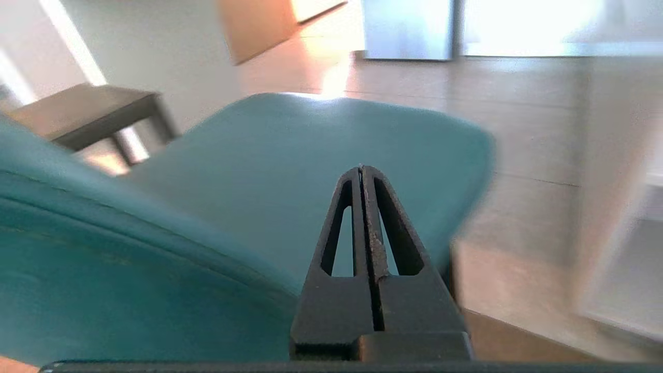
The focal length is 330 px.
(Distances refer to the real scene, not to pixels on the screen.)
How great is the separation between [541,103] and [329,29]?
2387mm

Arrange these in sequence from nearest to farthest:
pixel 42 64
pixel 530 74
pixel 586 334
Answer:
pixel 586 334, pixel 42 64, pixel 530 74

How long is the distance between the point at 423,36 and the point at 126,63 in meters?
1.652

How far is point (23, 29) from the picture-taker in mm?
981

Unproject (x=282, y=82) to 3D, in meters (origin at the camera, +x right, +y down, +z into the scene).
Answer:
(-0.359, -0.745, 2.323)

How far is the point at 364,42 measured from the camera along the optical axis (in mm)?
2297

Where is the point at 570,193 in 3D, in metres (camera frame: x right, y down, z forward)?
(0.758, 0.015, 1.051)

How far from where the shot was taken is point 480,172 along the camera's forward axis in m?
0.325

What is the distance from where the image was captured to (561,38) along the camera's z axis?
177.0 centimetres

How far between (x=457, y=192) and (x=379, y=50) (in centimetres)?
219.9

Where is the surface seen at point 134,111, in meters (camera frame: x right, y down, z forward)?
(-0.478, -0.187, 0.792)

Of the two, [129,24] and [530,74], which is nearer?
[129,24]

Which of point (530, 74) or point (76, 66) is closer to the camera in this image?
point (76, 66)

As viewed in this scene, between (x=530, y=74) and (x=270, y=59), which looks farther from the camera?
(x=270, y=59)

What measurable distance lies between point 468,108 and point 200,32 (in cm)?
126.3

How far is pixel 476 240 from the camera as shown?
38.30 inches

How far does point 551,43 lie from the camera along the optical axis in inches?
71.04

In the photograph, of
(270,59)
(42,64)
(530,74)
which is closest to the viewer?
(42,64)

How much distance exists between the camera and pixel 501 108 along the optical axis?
154.8 centimetres

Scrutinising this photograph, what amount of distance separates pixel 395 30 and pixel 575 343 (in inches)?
77.58

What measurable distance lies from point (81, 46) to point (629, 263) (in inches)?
64.14

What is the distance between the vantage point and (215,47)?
4.842 feet

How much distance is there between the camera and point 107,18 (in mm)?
1112
